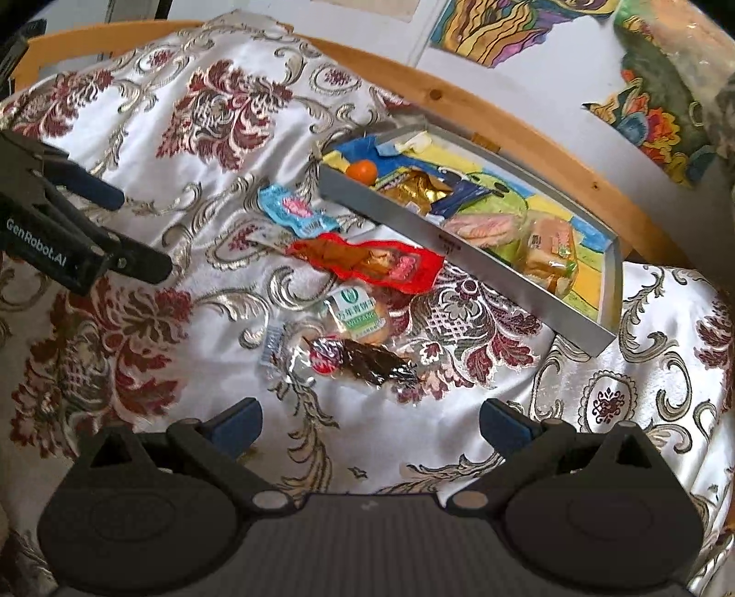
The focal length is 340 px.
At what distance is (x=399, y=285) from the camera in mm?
249

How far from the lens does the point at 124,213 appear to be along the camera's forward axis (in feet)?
0.840

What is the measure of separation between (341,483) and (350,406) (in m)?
0.060

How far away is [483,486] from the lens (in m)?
0.060

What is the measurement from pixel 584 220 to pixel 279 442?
484 mm

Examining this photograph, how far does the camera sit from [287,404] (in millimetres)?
226

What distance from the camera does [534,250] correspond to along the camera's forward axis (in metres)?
0.281

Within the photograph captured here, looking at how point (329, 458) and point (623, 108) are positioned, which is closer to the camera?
point (329, 458)

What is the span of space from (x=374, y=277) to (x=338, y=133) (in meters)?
0.237

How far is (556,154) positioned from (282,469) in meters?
0.509

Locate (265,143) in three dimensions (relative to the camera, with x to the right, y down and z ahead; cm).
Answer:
(-11.6, -19.2, 32.6)

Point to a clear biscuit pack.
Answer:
(362, 317)

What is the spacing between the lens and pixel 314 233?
1.027 feet

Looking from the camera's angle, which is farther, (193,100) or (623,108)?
(623,108)

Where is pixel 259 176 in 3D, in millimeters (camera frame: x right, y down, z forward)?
(-118, -151, 326)

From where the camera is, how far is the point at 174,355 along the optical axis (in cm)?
20.6

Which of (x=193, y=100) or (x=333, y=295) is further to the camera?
(x=193, y=100)

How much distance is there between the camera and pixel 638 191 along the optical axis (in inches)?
15.69
